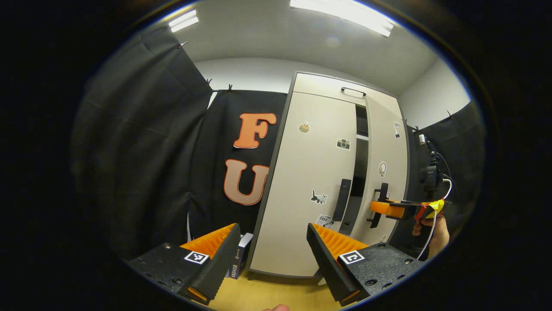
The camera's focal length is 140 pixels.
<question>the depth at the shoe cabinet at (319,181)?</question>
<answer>Around 38.6 cm.</answer>
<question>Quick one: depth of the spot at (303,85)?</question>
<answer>Around 48.7 cm.</answer>
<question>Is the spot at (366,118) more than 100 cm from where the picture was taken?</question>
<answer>No.</answer>
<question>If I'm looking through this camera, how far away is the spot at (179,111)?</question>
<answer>Around 58.3 cm.</answer>
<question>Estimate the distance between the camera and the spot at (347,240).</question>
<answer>Around 8.8 cm.</answer>
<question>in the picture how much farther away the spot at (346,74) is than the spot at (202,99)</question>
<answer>Around 75.8 cm.</answer>
